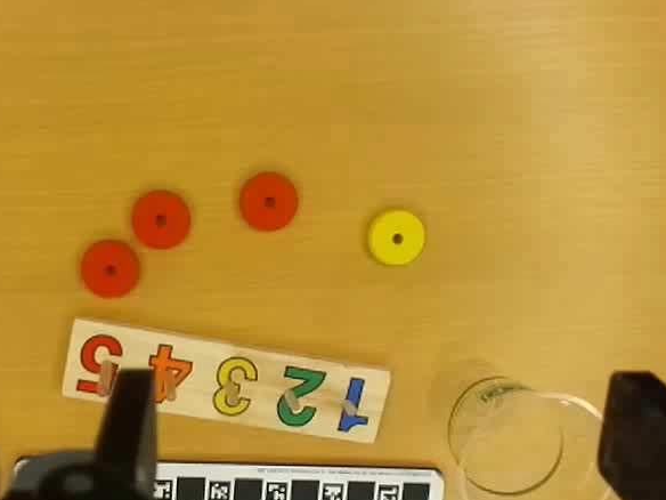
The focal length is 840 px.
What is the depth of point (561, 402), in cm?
59.4
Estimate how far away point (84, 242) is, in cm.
53.6
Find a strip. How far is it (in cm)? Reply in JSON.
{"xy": [200, 384], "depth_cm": 55.3}
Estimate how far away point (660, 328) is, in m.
0.587
